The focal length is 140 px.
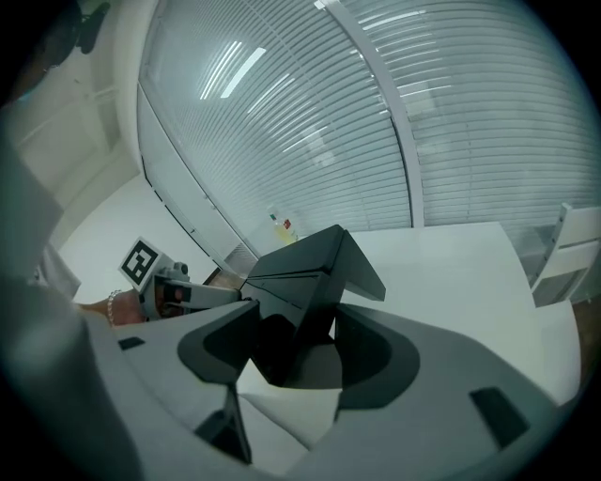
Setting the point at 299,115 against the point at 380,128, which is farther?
the point at 299,115

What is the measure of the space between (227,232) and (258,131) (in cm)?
87.2

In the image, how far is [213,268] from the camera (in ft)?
8.427

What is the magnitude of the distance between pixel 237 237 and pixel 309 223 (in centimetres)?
67.9

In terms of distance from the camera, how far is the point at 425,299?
0.734 ft

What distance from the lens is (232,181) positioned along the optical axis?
0.678 metres

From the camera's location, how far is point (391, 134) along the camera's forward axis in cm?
28.0

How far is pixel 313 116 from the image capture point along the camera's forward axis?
332 mm

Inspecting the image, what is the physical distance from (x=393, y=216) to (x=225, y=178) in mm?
808

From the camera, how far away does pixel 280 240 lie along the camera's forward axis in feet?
2.780

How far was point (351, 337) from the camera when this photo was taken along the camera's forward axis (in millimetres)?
82

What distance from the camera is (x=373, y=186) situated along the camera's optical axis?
401 mm

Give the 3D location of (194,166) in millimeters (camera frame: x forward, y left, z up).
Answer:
(735, 689, 461)

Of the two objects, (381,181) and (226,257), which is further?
(226,257)

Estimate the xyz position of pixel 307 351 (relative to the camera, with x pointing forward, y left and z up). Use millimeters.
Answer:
(88, -5, -84)

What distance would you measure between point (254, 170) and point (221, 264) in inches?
90.60
